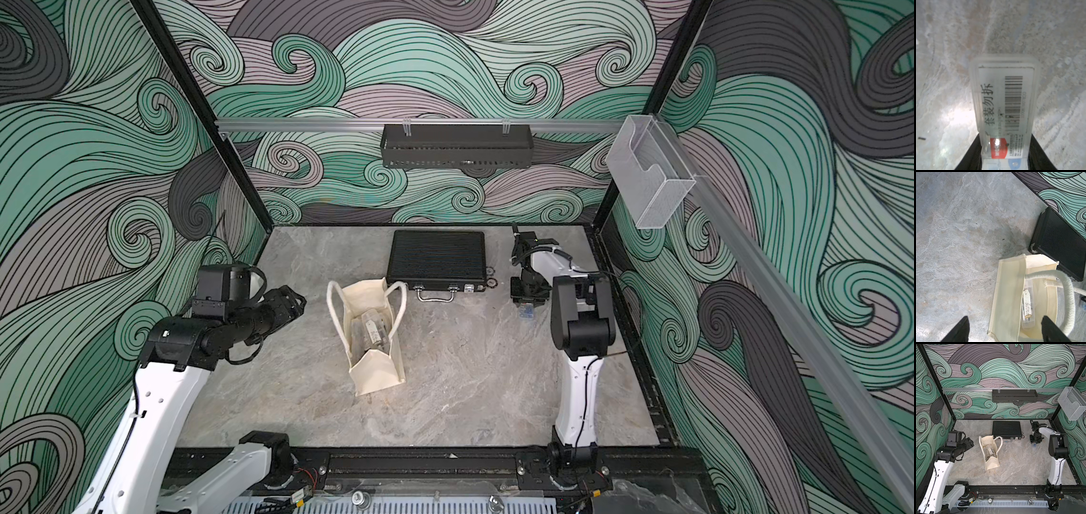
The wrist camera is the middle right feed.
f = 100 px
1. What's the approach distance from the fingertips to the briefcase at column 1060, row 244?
37 cm.
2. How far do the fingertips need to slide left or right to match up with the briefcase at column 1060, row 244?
24 cm to the right.
